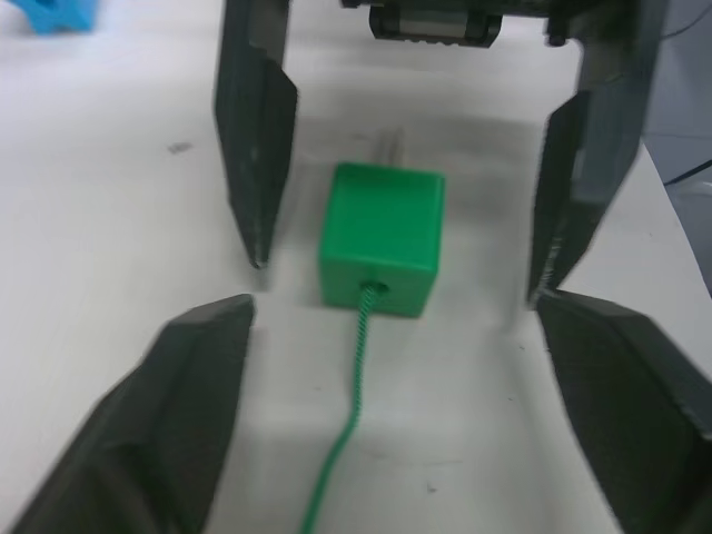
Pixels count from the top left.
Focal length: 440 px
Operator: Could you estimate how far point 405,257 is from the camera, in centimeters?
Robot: Close to 9.8 centimeters.
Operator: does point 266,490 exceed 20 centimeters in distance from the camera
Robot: No.
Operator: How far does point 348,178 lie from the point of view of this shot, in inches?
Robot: Maybe 4.3 inches.
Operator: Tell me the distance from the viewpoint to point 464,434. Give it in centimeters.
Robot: Roughly 10.4 centimeters.
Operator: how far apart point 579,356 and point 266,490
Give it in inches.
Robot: 2.8 inches
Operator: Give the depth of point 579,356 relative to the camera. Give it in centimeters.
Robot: I'd say 8.1 centimeters.
